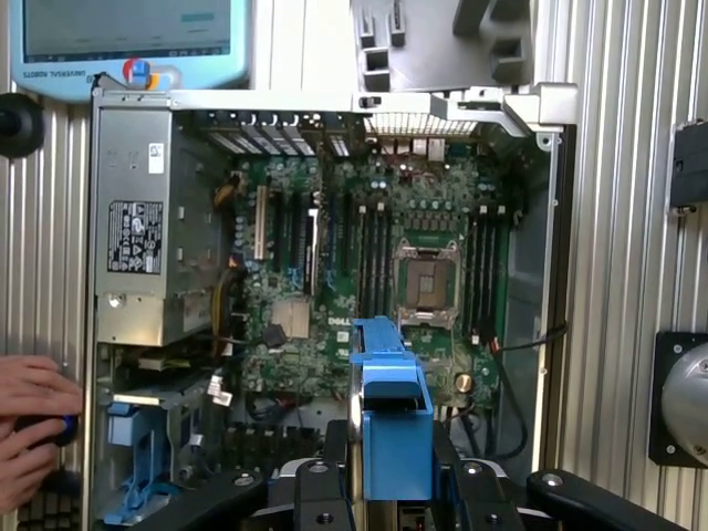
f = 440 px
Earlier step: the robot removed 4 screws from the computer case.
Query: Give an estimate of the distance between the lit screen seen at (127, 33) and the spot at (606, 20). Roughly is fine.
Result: 0.57m
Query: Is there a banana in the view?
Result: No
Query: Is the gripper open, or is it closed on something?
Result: Closed on a blue part
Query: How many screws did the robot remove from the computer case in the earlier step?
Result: 4 screws
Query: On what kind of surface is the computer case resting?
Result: The computer case rests on a grooved, silver metal work surface.
